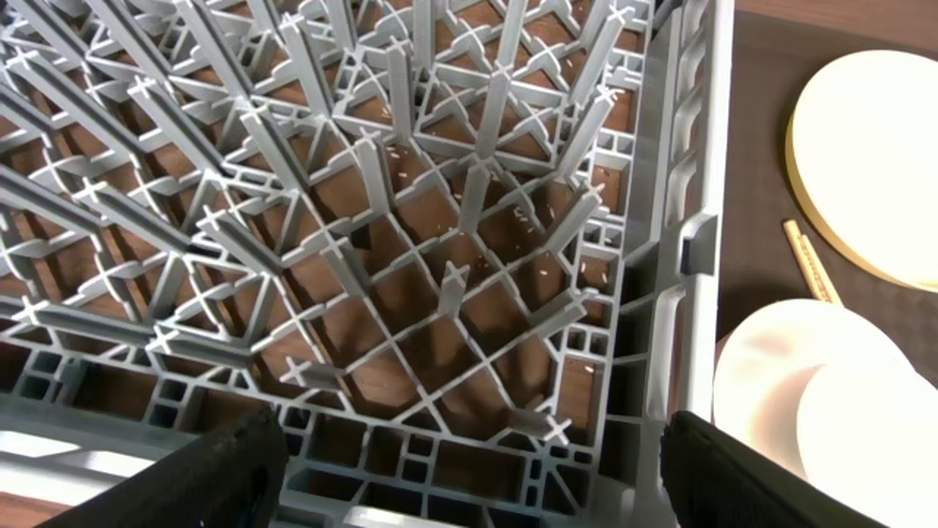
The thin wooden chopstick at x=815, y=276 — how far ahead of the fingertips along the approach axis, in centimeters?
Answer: Approx. 20.4 centimeters
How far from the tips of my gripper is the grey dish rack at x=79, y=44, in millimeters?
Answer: Approx. 370 millimeters
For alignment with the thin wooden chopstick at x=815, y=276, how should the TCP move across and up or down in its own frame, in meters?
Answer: Right by 0.225 meters / down by 0.071 meters
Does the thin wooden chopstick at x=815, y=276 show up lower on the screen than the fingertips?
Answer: No
